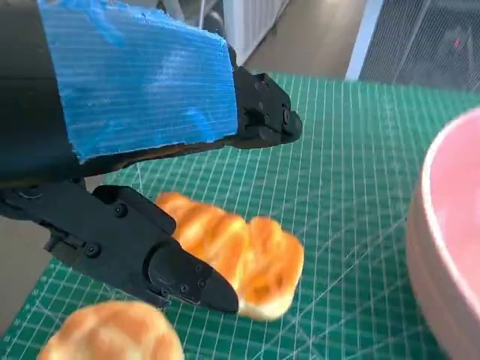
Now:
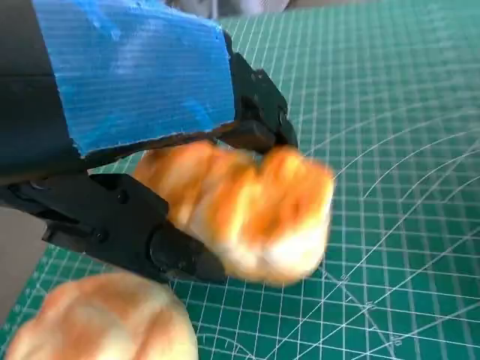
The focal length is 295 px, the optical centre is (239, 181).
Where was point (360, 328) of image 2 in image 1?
[305, 355]
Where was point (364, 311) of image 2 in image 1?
[309, 343]
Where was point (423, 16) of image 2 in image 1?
[376, 104]
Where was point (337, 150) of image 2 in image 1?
[302, 210]
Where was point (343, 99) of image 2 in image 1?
[310, 166]
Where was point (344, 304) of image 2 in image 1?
[296, 336]
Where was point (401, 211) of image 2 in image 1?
[343, 267]
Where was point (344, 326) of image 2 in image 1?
[294, 353]
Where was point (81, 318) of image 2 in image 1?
[104, 340]
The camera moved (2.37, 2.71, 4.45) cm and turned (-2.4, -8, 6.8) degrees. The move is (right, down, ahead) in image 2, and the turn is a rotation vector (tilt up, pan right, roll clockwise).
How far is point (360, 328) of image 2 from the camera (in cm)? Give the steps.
In image 1: (305, 355)
Lens distortion: small
Corrected for the turn = (305, 355) rotated by (2.4, 8, -6.8) degrees = (368, 335)
Disparity in x = 368 - 360 = 8 px, too small to triangulate
Depth by eye ≈ 13.4 cm
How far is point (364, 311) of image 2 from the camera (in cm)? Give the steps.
In image 1: (309, 343)
Lens distortion: small
Corrected for the turn = (309, 343) rotated by (2.4, 8, -6.8) degrees = (371, 323)
Disparity in y = 323 - 311 = 12 px
Pixels from centre = 323 - 181 = 142 px
Depth = (focal length × move down - pixels from centre × move ahead) / disparity = (295 × 2.71 - 142 × 4.45) / 12 = (799.45 - 631.9) / 12 = 167.55 / 12 = 14.0 cm
